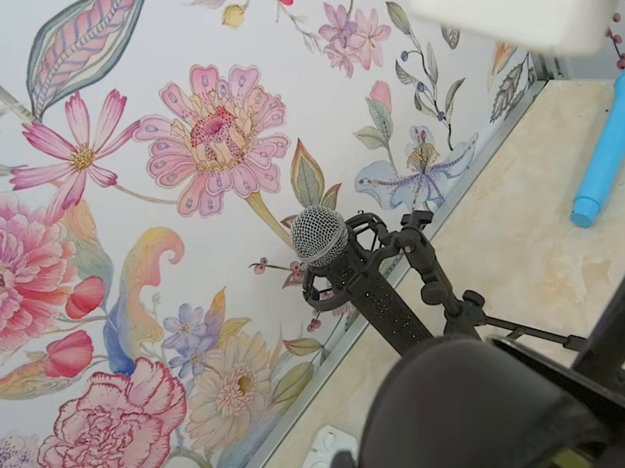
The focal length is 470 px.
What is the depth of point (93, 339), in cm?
43.5
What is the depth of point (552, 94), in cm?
71.0
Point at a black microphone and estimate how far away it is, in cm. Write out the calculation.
Location: (330, 253)
Edge pixels: (319, 309), (378, 266)
Apparent size = √((378 − 319)² + (309 − 266)²) = 73 px
Real size ≈ 6.2 cm
Distance = focal length × real size ÷ apparent size = 470 × 6.2 ÷ 73 = 39.9 cm
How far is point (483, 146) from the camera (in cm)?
73.4
